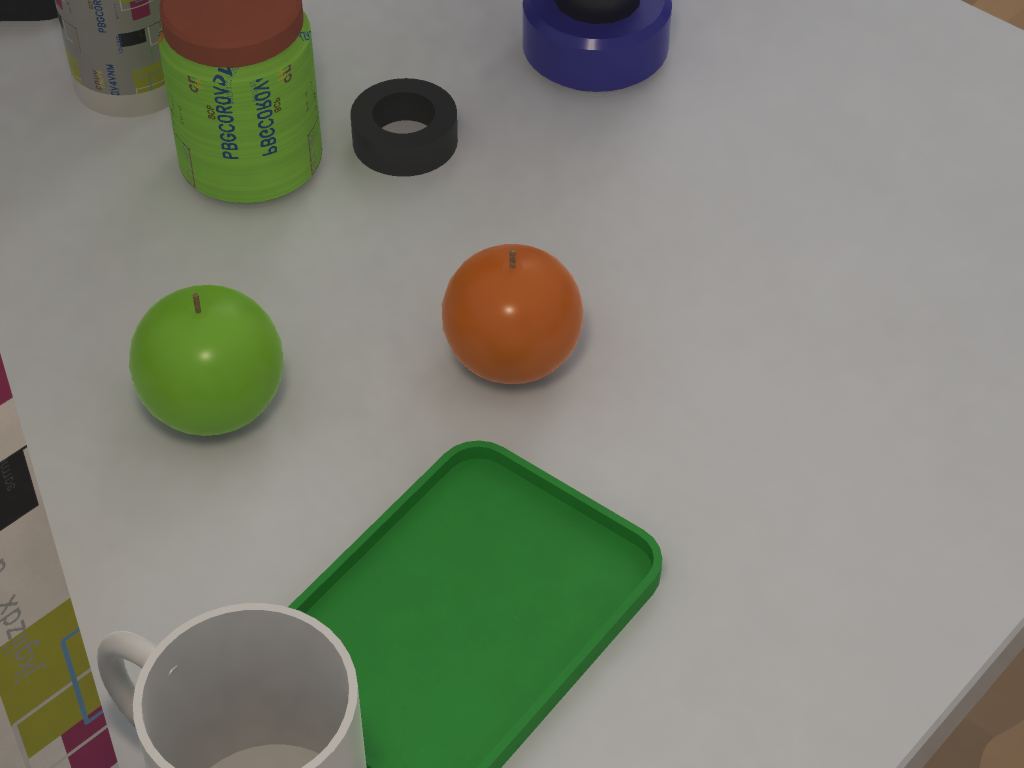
(1) What's the as-the-crow-flies distance from the point at (380, 82) to the jar located at (241, 95) (centimetres)?
Solution: 11.1 cm.
(2) What's the as-the-crow-flies distance from the tray located at (478, 606) to the mug located at (239, 691) (centimetres)?
Solution: 11.9 cm.
(3) What's the as-the-crow-flies distance from the point at (56, 46) to the point at (885, 321) (centimetres)?
Solution: 46.9 cm.
(4) What's the as-the-crow-flies distance from the point at (171, 415) to the point at (254, 585) (centimetres)?
Solution: 8.4 cm.
